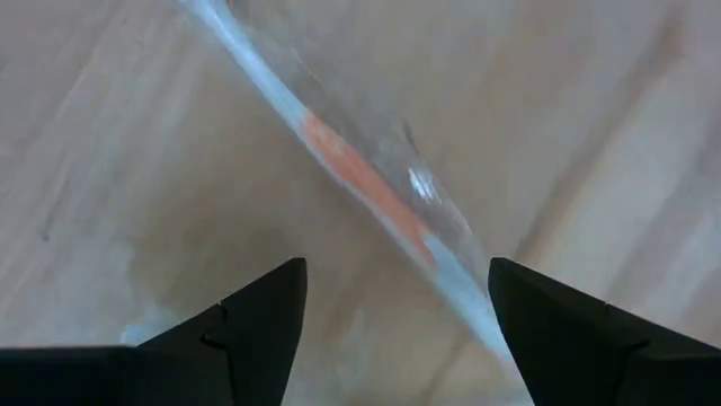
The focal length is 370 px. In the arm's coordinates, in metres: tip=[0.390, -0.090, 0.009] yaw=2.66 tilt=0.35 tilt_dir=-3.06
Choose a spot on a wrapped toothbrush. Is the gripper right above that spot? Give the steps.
Wrapped toothbrush: at (367, 186)
Spot straight below the gripper: (381, 257)
Error right in the picture ≈ -0.005 m
Error up in the picture ≈ 0.025 m
Picture right, in the arm's axes = (cos(yaw), sin(yaw)) = (cos(2.66), sin(2.66)) = (-0.886, 0.463)
Picture up, in the arm's axes = (-sin(yaw), cos(yaw)) = (-0.463, -0.886)
Move = error right × picture right + error up × picture up = -0.005 × (-0.886, 0.463) + 0.025 × (-0.463, -0.886) = (-0.007, -0.024) m
Goal = tip + move = (0.390, -0.090) + (-0.007, -0.024) = (0.383, -0.114) m
Distance to move = √((-0.007)² + (-0.024)²) = 0.025 m
Lined up (within 0.02 m)? 0.025 ≥ 0.02, so no
